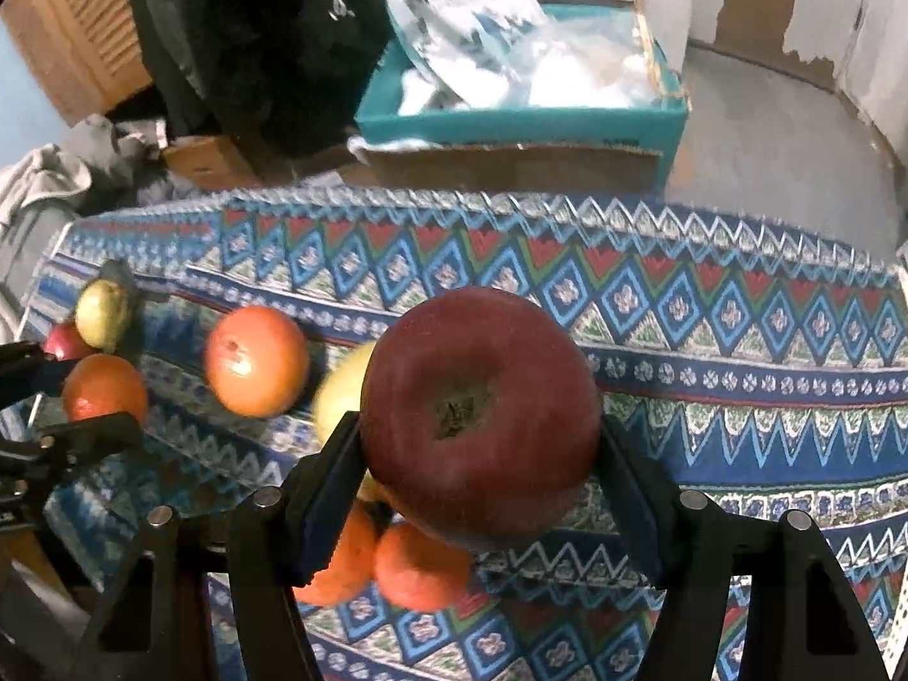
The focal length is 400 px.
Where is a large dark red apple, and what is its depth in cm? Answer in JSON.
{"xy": [480, 401], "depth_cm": 8.9}
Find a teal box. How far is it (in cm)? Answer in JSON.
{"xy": [651, 129], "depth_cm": 34.1}
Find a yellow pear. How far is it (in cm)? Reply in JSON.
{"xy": [338, 395], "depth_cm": 17.0}
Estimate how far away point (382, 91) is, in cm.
41.2
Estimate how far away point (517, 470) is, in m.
0.08
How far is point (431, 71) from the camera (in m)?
0.40
